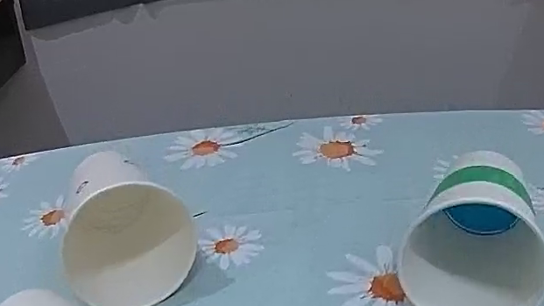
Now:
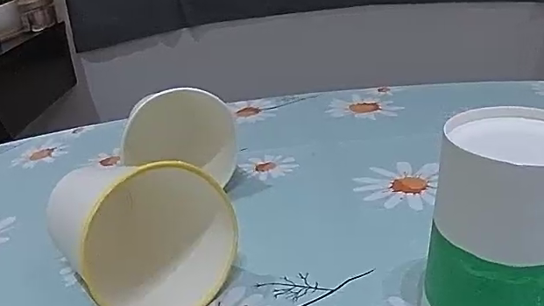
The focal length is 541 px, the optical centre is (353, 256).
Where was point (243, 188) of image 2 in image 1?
[203, 279]
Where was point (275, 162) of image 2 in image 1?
[237, 239]
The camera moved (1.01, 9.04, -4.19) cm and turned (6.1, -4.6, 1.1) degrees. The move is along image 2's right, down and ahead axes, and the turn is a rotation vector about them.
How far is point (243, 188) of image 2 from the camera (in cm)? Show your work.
In image 1: (203, 279)
Lens distortion: small
With the camera's turn undone = (203, 279) rotated by (-6.1, 4.6, -1.1) degrees = (249, 339)
Shift in y = 339 - 188 = 151 px
Pixels from centre = 339 - 256 = 83 px
Depth = (focal length * move down - pixels from centre * move ahead) / shift = (541 * 9.04 - 83 * (-4.19)) / 151 = (4890.64 - (-347.77)) / 151 = 5238.41 / 151 = 34.7 cm
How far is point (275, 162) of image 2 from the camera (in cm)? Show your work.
In image 1: (237, 239)
Lens distortion: small
With the camera's turn undone = (237, 239) rotated by (-6.1, 4.6, -1.1) degrees = (282, 298)
Shift in y = 298 - 162 = 136 px
Pixels from centre = 298 - 256 = 42 px
Depth = (focal length * move down - pixels from centre * move ahead) / shift = (541 * 9.04 - 42 * (-4.19)) / 136 = (4890.64 - (-175.98)) / 136 = 5066.62 / 136 = 37.3 cm
